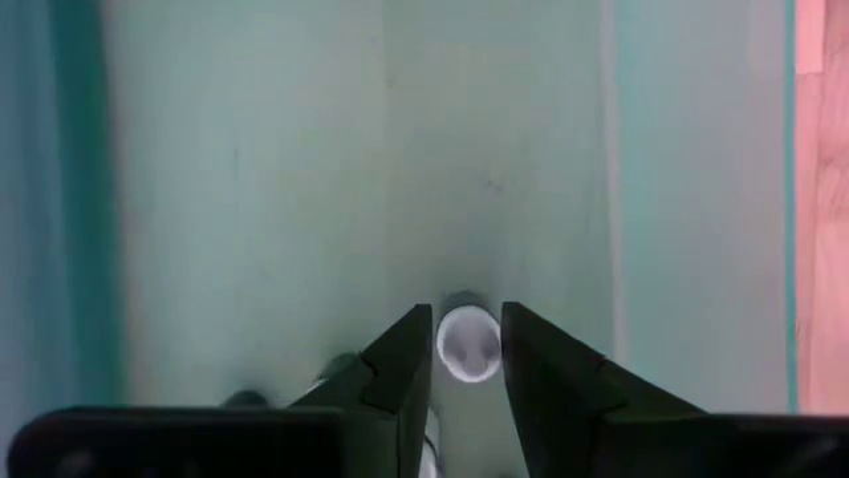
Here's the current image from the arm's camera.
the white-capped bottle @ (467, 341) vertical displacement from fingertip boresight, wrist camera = 0.4 centimeters down
